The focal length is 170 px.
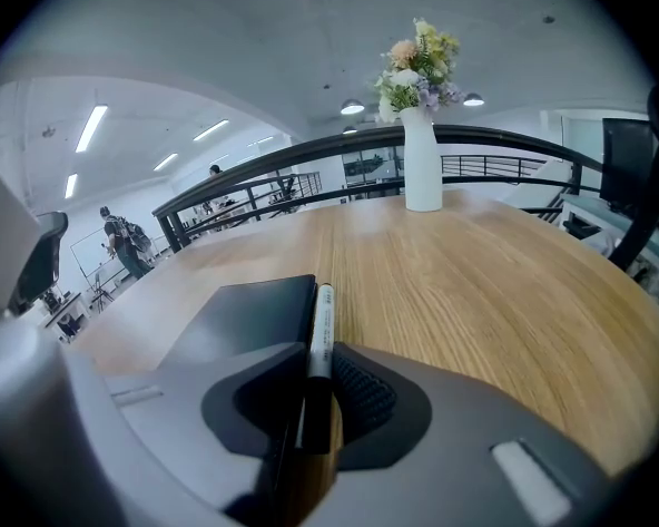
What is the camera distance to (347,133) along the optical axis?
569 mm

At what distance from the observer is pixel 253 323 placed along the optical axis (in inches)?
5.66

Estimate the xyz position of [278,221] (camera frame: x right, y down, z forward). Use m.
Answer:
(-0.180, -0.151, 0.571)

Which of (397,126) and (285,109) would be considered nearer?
(397,126)

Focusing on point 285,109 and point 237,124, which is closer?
point 285,109

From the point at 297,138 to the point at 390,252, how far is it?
5515mm

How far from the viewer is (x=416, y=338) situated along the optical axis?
0.118 m

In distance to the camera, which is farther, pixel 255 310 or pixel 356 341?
pixel 255 310

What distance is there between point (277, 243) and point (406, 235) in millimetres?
269

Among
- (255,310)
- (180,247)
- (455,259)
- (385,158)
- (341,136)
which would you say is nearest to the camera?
(255,310)

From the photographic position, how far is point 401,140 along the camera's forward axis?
1.837ft

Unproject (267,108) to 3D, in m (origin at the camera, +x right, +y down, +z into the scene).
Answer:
(-1.048, -2.717, 2.196)

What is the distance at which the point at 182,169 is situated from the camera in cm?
375.3

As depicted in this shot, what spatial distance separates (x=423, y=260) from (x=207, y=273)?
1.298 feet

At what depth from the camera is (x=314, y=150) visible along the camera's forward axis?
607 millimetres

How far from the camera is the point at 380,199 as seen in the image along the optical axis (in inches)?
21.79

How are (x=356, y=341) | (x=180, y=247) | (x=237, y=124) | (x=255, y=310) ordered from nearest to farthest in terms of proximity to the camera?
(x=356, y=341) < (x=255, y=310) < (x=180, y=247) < (x=237, y=124)

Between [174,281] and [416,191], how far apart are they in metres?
0.623

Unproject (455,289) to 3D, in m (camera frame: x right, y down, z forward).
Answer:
(0.129, 0.026, 0.150)

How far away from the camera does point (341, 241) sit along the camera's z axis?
1.016 feet

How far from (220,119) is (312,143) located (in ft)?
15.203

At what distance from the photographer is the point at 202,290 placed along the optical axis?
25.0cm

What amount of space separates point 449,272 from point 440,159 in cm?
30.7
